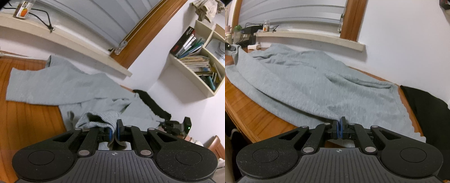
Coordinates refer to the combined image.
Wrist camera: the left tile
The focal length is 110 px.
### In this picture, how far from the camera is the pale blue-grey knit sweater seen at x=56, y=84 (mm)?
about 218 mm

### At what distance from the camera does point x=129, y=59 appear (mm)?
about 553 mm

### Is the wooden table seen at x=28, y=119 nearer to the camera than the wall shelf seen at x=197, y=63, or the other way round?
the wooden table

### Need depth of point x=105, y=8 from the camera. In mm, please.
about 331 mm

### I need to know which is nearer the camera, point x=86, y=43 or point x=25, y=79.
point x=25, y=79

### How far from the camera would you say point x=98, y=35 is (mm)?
about 448 mm

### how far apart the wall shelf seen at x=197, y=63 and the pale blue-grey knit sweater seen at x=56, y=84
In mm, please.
about 983 mm

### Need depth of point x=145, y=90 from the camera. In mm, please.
about 1056 mm

